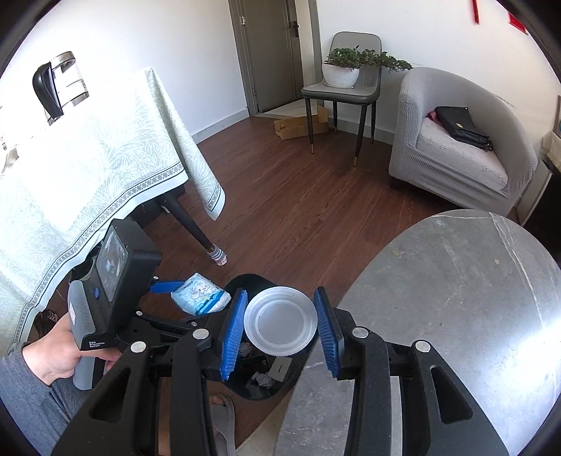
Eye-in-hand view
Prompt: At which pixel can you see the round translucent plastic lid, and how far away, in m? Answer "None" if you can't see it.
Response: (280, 326), 0.119 metres

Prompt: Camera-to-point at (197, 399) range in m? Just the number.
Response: 0.043

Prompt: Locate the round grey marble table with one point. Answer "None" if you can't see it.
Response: (455, 315)

